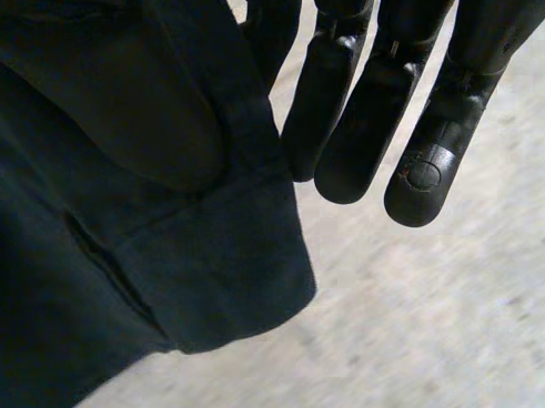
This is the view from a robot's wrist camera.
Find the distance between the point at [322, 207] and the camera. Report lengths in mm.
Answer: 606mm
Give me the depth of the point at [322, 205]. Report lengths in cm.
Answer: 61cm
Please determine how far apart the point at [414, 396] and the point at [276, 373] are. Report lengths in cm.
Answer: 18cm
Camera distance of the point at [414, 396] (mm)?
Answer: 537mm
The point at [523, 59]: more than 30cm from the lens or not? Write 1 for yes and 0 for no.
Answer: 1
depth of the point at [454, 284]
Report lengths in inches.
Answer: 24in
